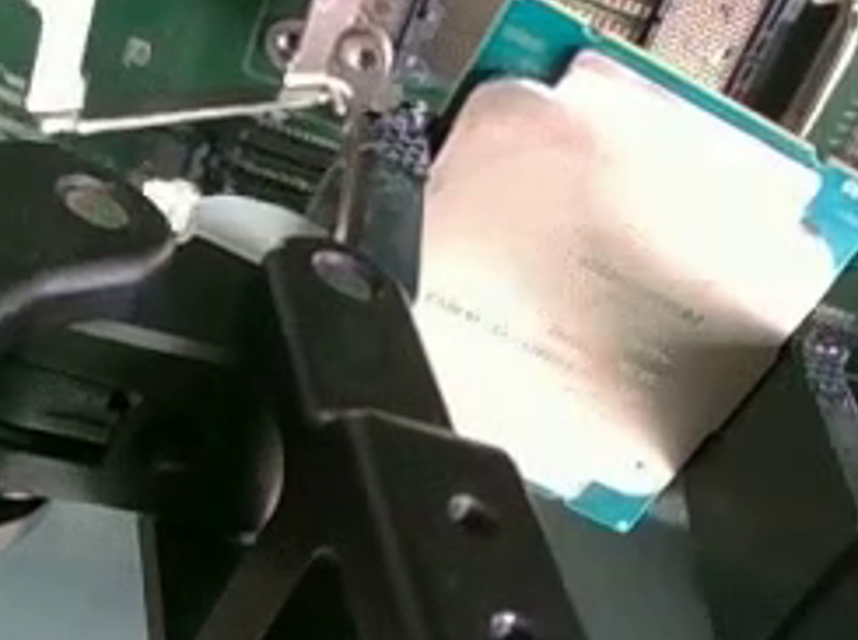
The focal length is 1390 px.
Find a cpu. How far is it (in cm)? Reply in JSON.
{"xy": [646, 239], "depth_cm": 14.6}
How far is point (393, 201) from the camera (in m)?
0.13
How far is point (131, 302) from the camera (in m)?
0.10
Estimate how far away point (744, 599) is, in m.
0.14
